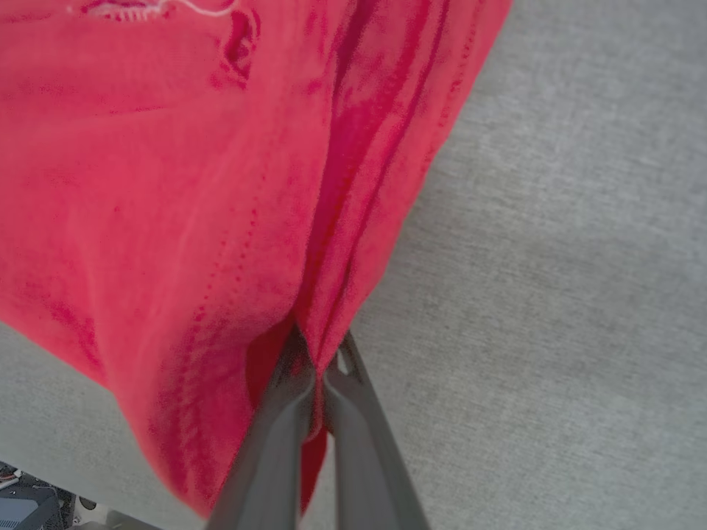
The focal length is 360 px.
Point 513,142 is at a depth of 11.3 cm.
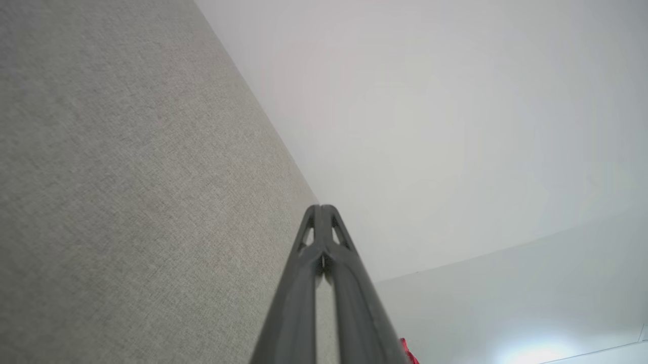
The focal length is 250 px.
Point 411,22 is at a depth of 48.3 cm.
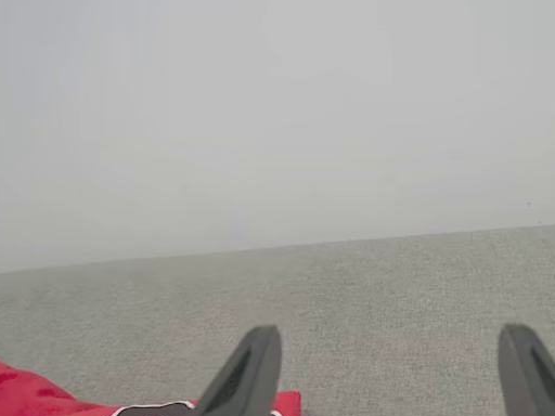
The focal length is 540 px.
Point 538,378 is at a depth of 8.0 cm.
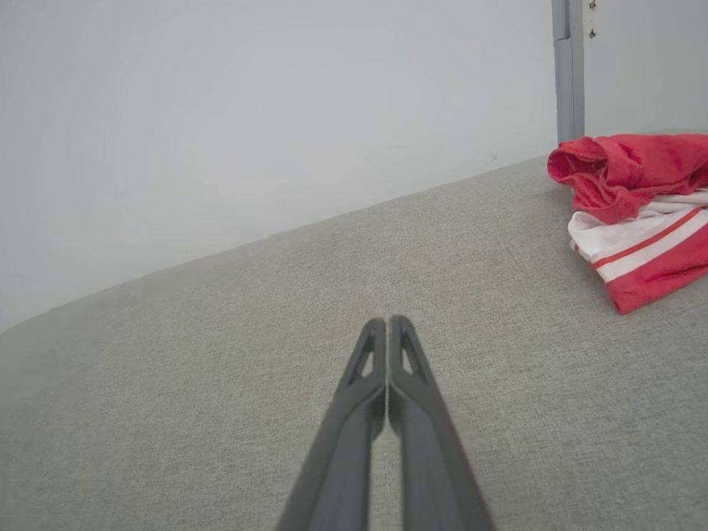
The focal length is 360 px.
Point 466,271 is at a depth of 27.0 cm.
